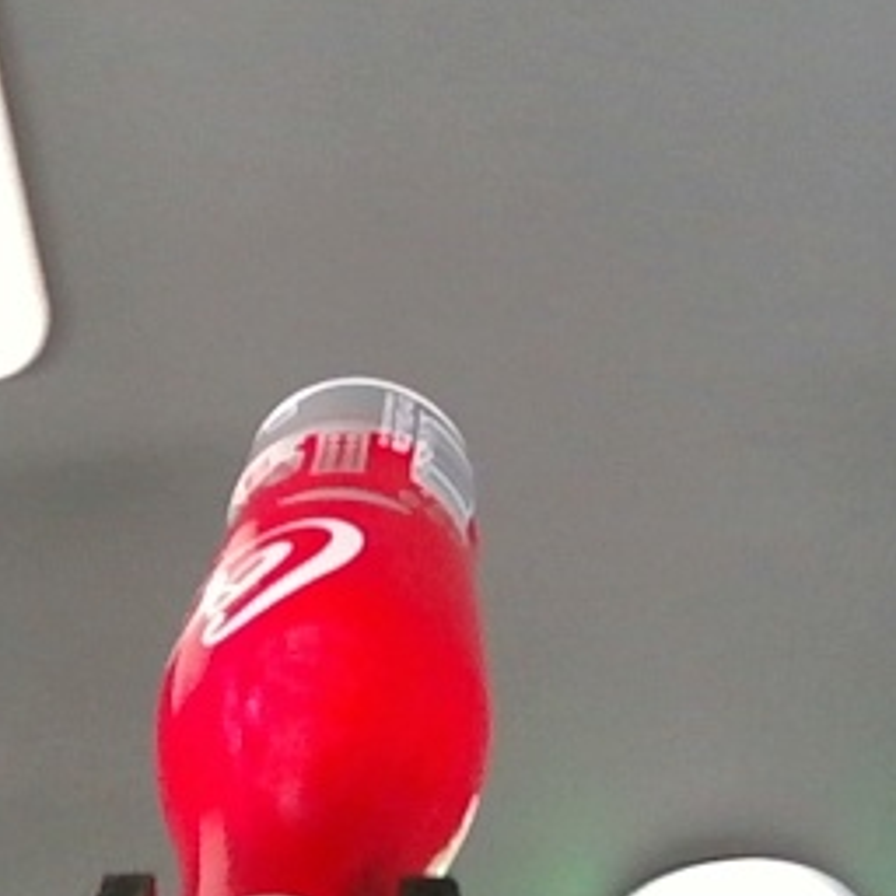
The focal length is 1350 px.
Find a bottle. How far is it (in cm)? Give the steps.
Pixel: (327, 663)
Opposite edges: (160, 797), (475, 805)
Size in pixels = √((475 - 160)² + (805 - 797)²) = 315 px
True size ≈ 4.0 cm
Distance = focal length · true size / size in pixels = 1350 · 4.0 / 315 = 17.1 cm
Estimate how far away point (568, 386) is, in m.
0.605
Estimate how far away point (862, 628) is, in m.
0.646
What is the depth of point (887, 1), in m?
0.533
